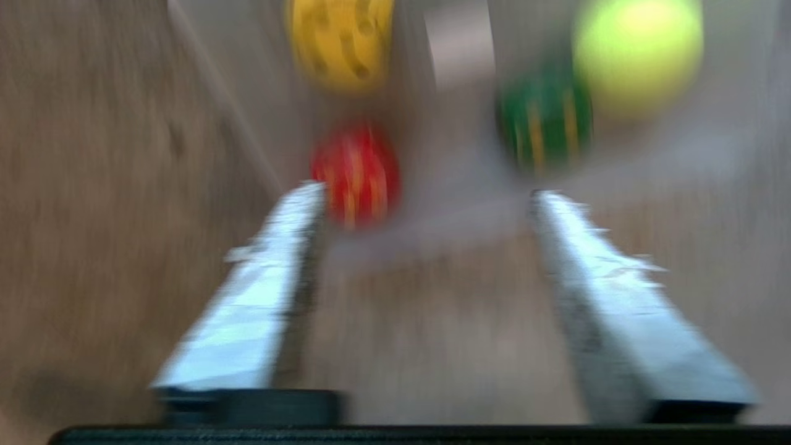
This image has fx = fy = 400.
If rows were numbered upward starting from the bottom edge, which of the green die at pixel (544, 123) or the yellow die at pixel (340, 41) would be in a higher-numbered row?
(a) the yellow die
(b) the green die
a
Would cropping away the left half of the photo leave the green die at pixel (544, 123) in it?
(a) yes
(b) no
a
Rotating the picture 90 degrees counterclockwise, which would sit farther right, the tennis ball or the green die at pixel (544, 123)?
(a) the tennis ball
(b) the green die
b
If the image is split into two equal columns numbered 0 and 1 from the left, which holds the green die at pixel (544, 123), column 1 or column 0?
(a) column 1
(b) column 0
a
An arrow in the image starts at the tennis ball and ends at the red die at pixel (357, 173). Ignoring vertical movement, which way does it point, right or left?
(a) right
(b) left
b
